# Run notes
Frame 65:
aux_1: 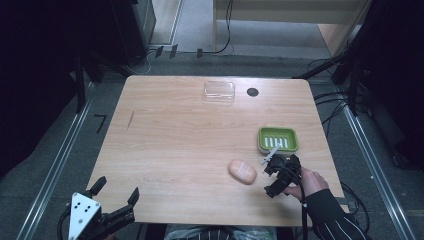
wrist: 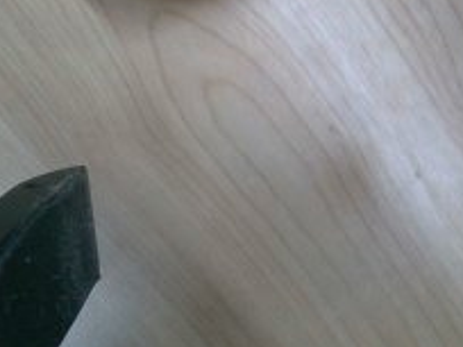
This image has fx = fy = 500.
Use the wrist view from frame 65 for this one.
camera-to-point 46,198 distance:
3.2 inches
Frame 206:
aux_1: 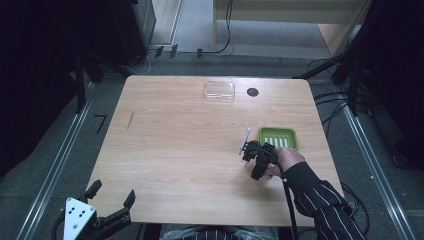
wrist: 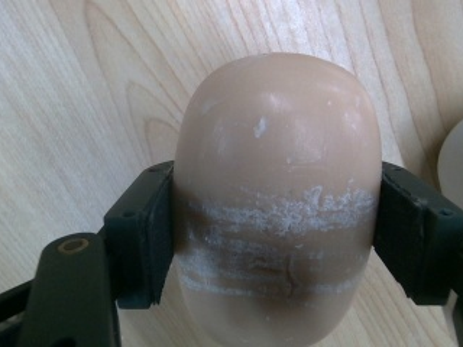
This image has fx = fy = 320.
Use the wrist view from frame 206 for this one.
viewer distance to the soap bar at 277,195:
2.8 inches
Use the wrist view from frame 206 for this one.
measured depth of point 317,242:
2.9 inches
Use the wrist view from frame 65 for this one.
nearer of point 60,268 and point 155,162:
Point 60,268
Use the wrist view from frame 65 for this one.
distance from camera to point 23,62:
5.0 inches
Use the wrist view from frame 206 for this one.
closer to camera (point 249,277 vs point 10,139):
Point 249,277
